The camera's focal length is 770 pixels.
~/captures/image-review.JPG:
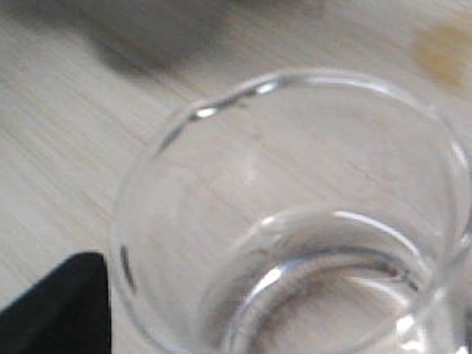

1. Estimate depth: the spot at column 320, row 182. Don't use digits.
seven inches
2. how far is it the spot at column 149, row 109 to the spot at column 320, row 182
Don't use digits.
two inches
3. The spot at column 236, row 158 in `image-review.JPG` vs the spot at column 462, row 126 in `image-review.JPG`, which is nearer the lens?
the spot at column 236, row 158 in `image-review.JPG`
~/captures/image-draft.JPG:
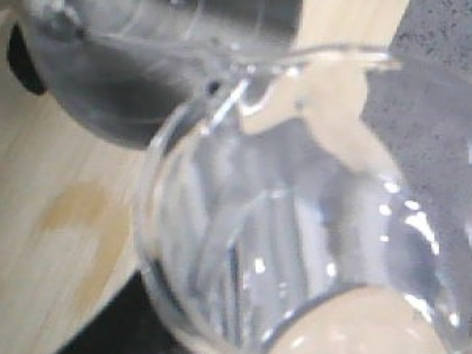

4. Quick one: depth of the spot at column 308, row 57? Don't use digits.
four inches
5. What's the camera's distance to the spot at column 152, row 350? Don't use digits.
four inches
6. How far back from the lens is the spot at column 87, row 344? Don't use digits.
three inches
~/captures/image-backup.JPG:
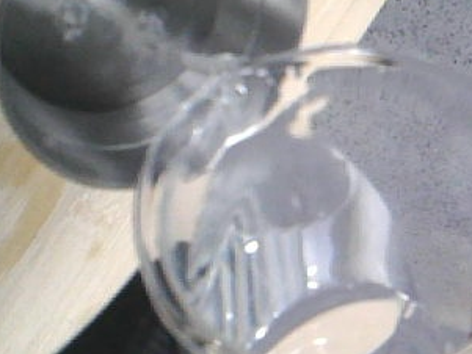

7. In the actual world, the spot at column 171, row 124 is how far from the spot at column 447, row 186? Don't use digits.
two inches
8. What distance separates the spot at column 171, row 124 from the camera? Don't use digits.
five inches
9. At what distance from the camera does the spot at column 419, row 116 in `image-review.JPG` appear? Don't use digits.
seven inches
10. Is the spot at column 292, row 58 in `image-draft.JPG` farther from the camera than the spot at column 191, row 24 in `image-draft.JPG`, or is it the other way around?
the spot at column 191, row 24 in `image-draft.JPG`
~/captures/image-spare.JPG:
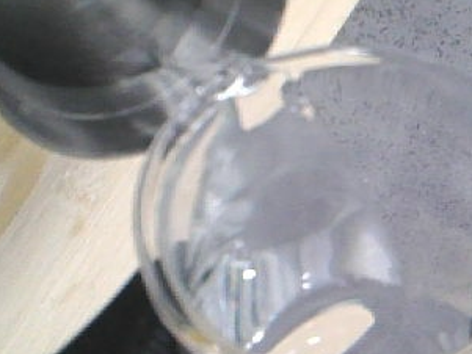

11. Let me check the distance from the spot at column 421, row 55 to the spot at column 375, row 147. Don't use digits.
twelve inches
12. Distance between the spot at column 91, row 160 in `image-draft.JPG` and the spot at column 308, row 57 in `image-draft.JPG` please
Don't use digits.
seven inches
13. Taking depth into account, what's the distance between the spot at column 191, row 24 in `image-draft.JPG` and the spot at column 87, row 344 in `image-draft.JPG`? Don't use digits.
three inches
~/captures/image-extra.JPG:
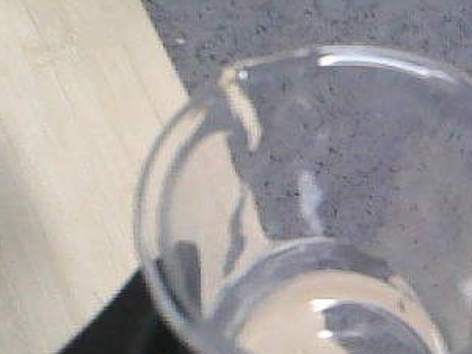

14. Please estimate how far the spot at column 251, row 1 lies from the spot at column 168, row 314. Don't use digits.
thirteen inches
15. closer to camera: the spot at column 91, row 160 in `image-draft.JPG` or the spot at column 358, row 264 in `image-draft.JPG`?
the spot at column 358, row 264 in `image-draft.JPG`
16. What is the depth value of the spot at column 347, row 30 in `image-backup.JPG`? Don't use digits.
thirteen inches
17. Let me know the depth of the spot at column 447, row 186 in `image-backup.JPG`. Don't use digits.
five inches
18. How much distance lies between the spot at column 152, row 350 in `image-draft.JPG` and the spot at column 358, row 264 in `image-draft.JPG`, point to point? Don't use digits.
two inches
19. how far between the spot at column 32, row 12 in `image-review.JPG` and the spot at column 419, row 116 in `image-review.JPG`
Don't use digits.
five inches
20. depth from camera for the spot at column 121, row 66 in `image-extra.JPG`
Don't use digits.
fourteen inches
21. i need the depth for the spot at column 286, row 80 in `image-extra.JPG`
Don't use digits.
four inches
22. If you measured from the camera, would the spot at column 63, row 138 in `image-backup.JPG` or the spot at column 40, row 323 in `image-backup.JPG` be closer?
the spot at column 63, row 138 in `image-backup.JPG`
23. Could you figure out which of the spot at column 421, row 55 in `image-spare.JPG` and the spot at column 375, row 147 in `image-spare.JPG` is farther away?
the spot at column 421, row 55 in `image-spare.JPG`
